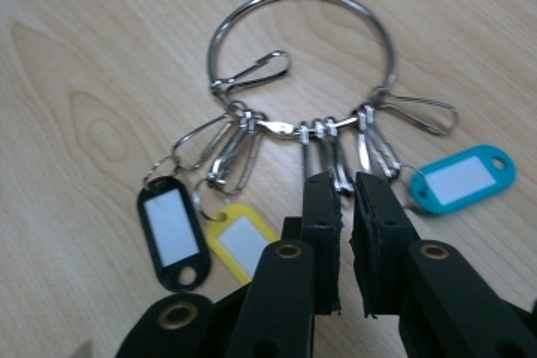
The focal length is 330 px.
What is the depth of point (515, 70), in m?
0.15
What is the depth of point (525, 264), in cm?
12.7
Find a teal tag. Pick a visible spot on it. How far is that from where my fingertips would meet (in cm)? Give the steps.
Where the fingertips would meet: at (341, 197), depth ≈ 11.2 cm
Teal tag: at (455, 182), depth ≈ 13.1 cm
Ahead = object depth − fingertip depth = 13.1 − 11.2 = 1.9 cm
Right of the fingertips ≈ 4.8 cm
Down from the fingertips ≈ -0.5 cm
Distance = √(ahead² + right² + down²) = √(1.9² + 4.8² + (-0.5)²) = 5.2 cm
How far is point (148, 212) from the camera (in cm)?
12.9
